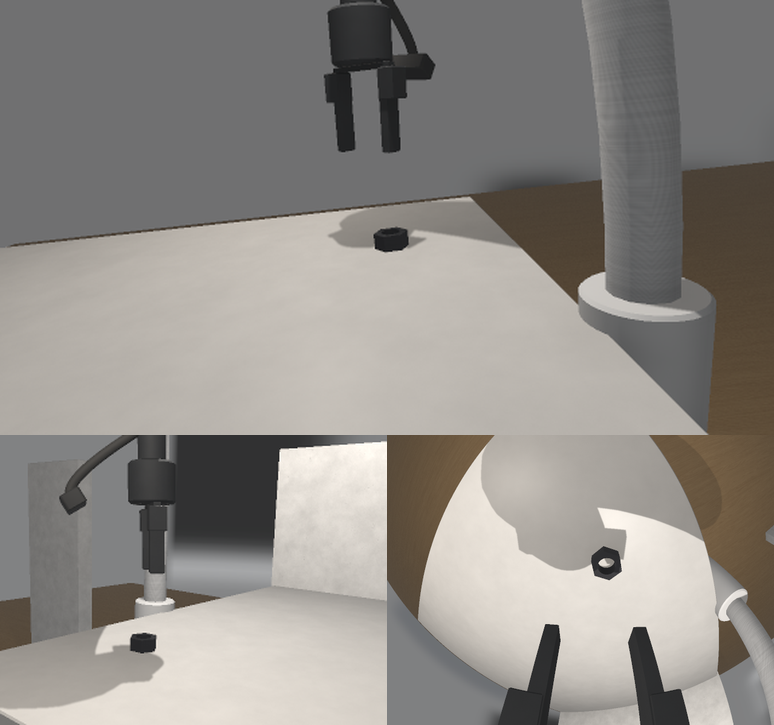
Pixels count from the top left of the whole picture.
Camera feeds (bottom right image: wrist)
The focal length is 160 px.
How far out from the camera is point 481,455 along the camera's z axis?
0.504 feet

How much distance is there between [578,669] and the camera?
41.7cm

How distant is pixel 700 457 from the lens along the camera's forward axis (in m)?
0.66

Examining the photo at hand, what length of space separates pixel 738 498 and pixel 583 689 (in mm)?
1692

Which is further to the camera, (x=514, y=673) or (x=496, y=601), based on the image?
(x=514, y=673)

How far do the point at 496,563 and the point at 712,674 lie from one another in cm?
86.9

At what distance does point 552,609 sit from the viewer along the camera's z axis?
11.55 inches

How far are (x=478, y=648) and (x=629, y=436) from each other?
0.67 m

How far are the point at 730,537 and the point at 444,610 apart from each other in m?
1.86

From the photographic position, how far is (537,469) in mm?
169

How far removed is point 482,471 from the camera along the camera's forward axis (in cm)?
16.8

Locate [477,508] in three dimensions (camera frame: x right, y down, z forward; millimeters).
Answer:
(-163, -113, 200)

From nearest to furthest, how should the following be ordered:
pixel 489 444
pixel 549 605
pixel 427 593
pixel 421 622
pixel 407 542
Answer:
pixel 489 444
pixel 549 605
pixel 427 593
pixel 421 622
pixel 407 542

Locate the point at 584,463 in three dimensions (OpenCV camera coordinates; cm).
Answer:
(0.5, -14.4, 16.1)

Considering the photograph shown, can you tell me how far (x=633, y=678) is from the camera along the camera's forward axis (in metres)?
0.43

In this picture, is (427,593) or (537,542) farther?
(427,593)

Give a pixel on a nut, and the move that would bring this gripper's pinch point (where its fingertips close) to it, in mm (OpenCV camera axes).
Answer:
(609, 570), offset (28, -59, 96)

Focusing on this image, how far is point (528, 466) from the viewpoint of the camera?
0.17 metres
